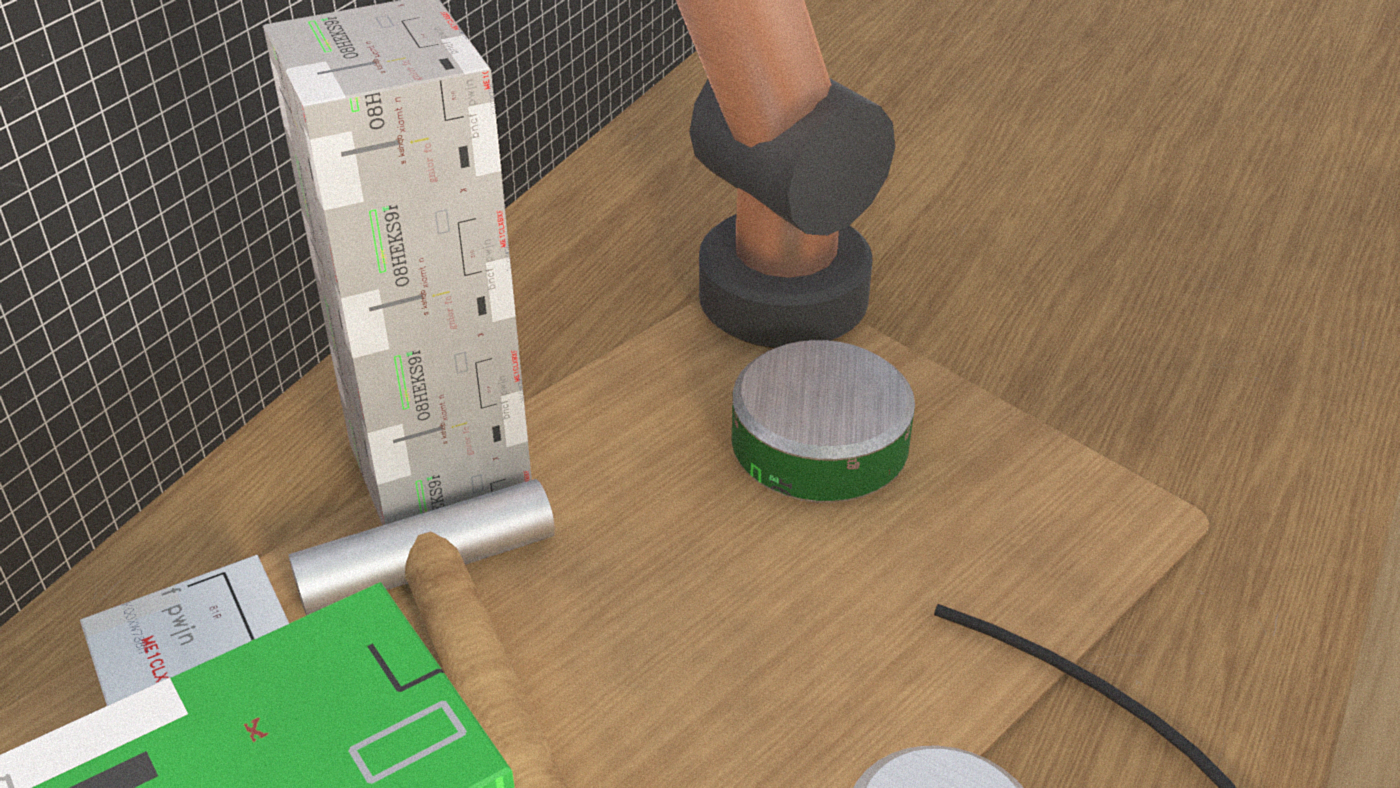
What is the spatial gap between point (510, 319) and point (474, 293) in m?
0.022

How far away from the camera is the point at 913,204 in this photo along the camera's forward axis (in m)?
0.856

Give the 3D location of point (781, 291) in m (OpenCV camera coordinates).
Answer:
(0.041, -0.052, 0.723)

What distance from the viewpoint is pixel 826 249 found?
2.402ft

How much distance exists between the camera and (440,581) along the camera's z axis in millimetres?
583

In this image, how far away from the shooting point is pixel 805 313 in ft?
2.377

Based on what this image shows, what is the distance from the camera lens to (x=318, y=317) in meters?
1.114

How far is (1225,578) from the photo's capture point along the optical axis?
0.623 meters

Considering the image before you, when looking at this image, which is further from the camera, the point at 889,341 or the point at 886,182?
the point at 886,182

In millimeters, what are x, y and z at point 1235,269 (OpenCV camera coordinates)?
(303, -70, 804)

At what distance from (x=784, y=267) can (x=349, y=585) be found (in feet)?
0.900

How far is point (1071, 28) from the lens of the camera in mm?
1039

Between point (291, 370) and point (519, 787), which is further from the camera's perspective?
point (291, 370)

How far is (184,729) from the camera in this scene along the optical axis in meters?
0.282

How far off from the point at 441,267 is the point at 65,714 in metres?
0.231

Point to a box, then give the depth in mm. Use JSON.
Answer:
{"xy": [407, 247], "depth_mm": 549}

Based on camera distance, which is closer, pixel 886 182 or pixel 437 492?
pixel 437 492

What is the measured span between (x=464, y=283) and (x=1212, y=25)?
0.705 metres
